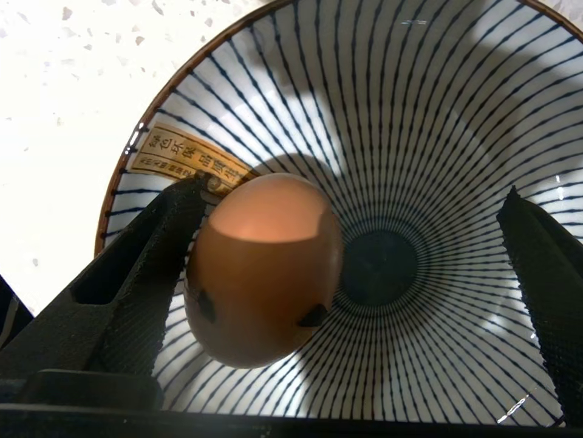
What depth would a depth sensor at the camera report for the striped bowl near <530, 90> (cm)?
=> Depth: 11.9 cm.
Taking 6 cm as the threshold, is the point at <394, 104> beyond it from the camera?
=> yes
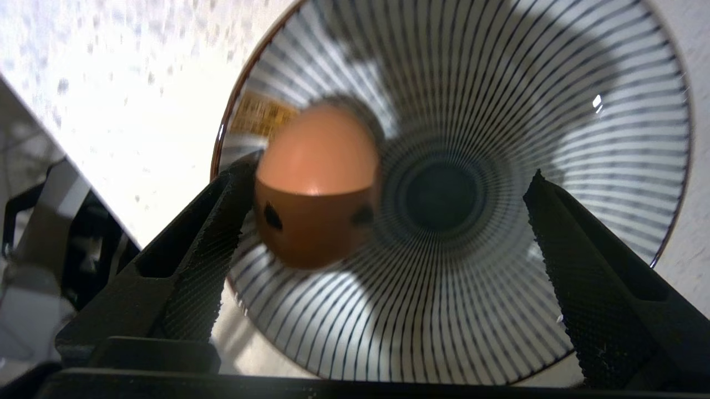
What depth would a depth sensor at the camera report for the point at <447, 282> (cm)?
=> Depth: 17.1 cm.
Taking 6 cm as the threshold, is the egg near <317, 183> beyond it from the camera?
=> yes
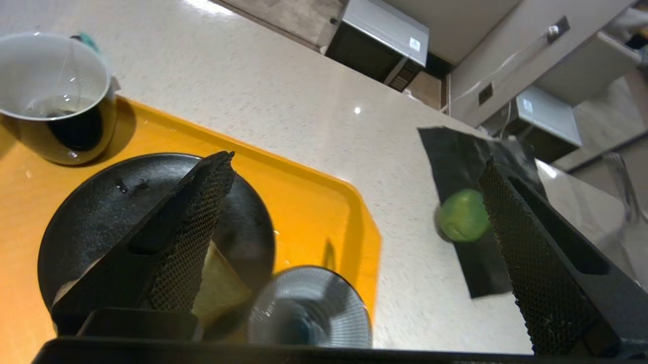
What depth would a depth sensor at the camera report for the black sheet near <471, 167> (cm)?
=> Depth: 56.3 cm.
Taking 78 cm as the threshold, is the point at <113, 131> beyond it from the camera?
=> no
